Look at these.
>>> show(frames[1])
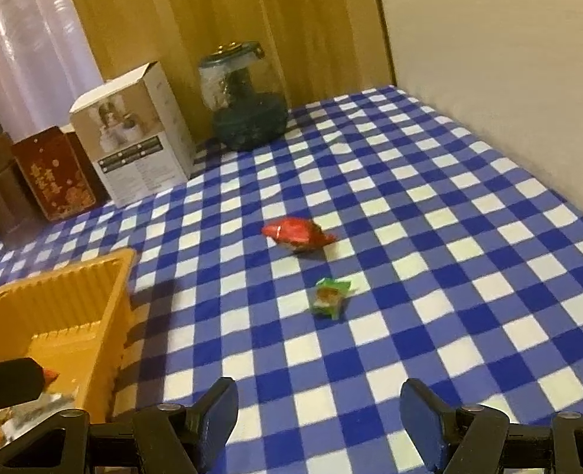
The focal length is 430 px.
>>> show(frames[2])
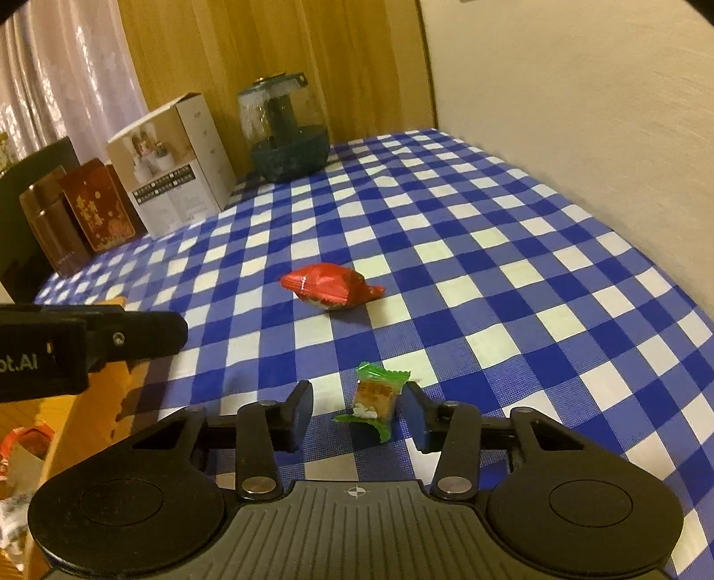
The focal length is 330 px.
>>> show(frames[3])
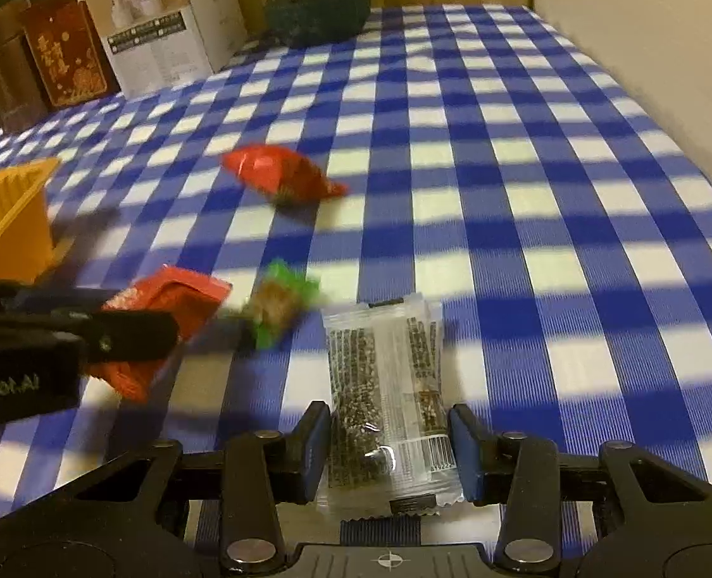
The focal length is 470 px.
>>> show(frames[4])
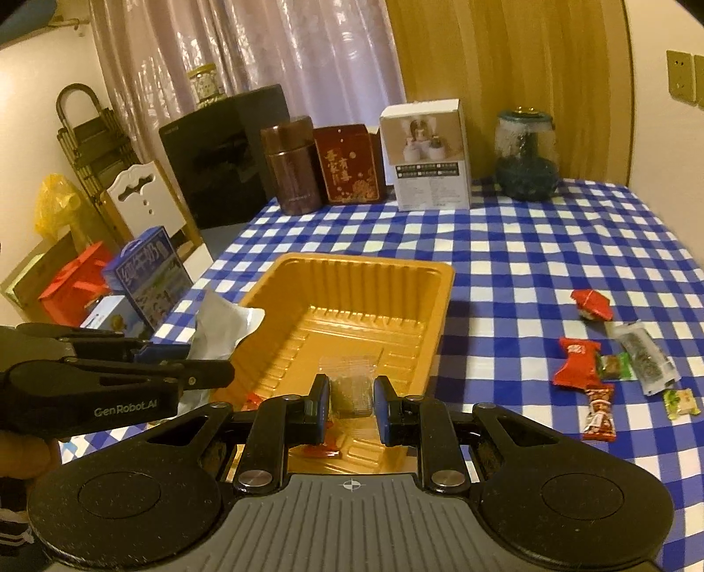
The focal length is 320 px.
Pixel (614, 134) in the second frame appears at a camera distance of 0.203 m.
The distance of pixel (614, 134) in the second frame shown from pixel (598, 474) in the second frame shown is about 0.309 m.
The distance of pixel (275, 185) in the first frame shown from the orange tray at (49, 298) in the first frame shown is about 0.320 m.
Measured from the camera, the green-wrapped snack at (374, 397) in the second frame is 0.170 m away.
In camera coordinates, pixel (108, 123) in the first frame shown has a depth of 0.610 m.
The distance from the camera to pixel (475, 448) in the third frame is 0.098 m.
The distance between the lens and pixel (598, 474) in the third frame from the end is 0.050 m.
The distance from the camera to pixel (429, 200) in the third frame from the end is 0.345 m.
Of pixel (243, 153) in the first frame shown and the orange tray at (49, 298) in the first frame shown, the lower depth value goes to the orange tray at (49, 298) in the first frame shown.
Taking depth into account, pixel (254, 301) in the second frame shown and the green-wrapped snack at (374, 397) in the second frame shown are 0.152 m apart.
